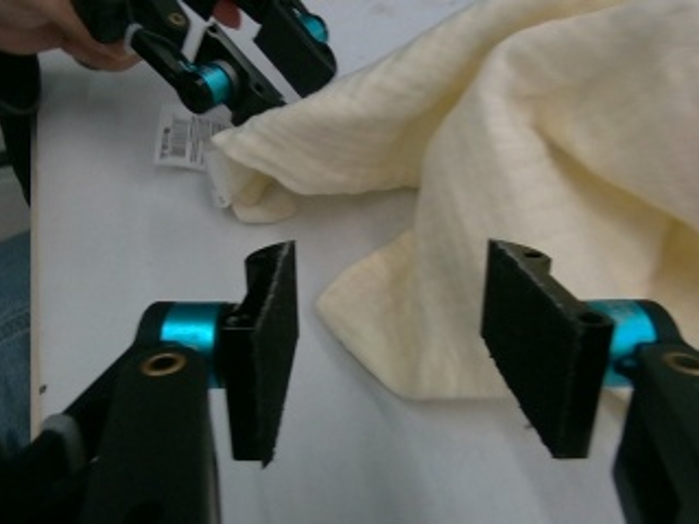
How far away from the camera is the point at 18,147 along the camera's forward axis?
26.8 cm

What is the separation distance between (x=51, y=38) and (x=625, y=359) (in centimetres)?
26.8

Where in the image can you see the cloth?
[579,164]

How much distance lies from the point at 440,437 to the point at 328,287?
68 mm

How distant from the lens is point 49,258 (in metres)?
0.199

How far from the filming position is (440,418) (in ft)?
0.489

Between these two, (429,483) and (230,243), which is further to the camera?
(230,243)

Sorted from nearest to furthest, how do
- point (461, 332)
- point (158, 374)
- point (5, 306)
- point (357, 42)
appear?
point (158, 374) < point (461, 332) < point (5, 306) < point (357, 42)

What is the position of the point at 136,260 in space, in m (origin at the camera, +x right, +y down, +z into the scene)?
(-0.089, 0.000, 0.196)

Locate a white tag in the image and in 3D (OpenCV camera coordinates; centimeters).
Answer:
[188, 136], at (-8.6, -6.7, 25.2)

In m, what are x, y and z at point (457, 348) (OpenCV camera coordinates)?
(0.036, 0.029, 0.159)

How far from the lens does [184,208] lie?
0.215 meters

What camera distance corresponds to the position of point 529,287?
0.083 metres

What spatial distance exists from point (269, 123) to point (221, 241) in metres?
0.055

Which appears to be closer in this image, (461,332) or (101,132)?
(461,332)

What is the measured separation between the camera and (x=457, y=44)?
0.166 meters

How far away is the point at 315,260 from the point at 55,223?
12.2 centimetres

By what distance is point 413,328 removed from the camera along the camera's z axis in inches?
6.67

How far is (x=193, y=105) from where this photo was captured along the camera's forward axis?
0.567ft
